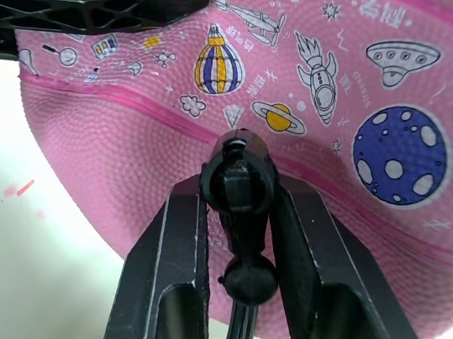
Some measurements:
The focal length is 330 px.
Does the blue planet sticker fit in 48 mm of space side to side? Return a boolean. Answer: True
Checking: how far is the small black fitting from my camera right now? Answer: 82 mm, roughly.
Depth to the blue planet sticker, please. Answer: Maybe 86 mm.
